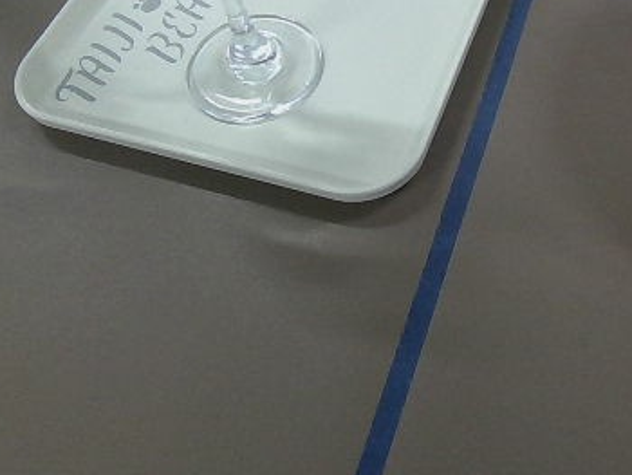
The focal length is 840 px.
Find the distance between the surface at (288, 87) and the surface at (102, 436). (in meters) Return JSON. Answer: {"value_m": 0.183}
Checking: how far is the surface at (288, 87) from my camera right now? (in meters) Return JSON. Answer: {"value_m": 0.421}
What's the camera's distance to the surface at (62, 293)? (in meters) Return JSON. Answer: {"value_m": 0.390}
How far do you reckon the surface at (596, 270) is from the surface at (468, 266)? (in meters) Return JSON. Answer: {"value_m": 0.054}
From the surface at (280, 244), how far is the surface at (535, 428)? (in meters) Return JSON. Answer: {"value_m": 0.136}
